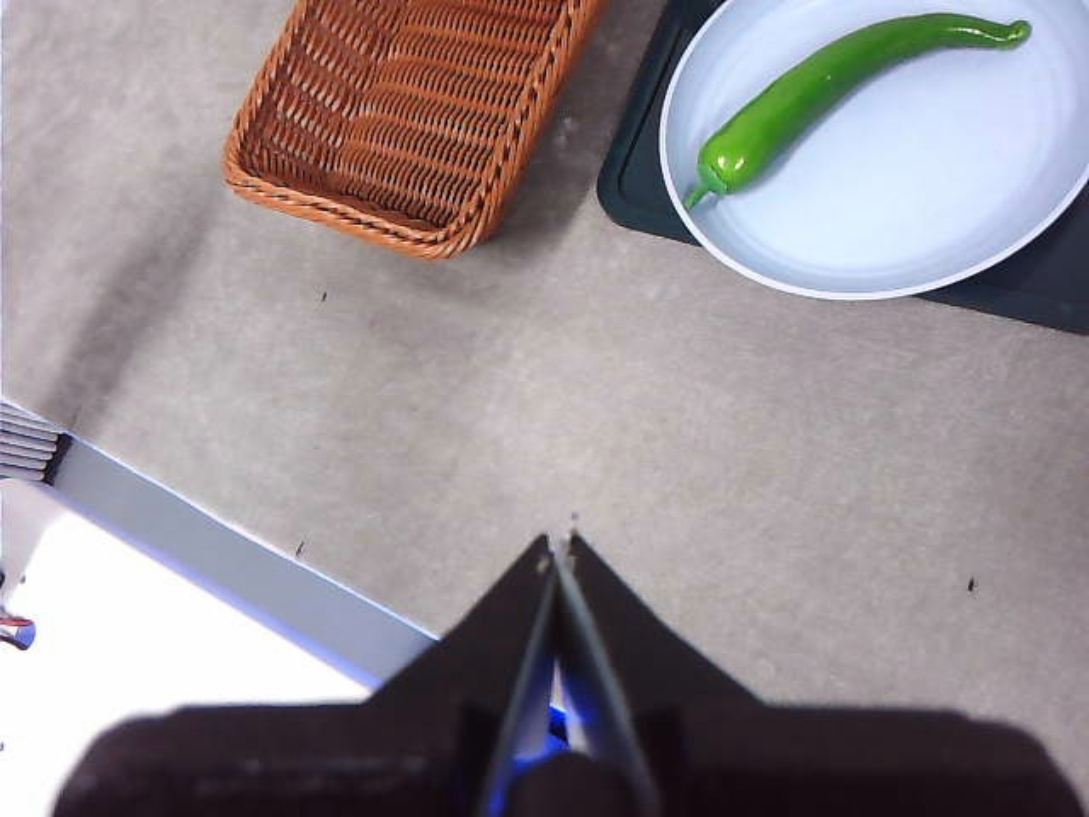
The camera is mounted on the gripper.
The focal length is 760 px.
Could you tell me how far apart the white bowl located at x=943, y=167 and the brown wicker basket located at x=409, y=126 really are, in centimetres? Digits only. 31.2
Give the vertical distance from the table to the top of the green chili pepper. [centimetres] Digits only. 3.7
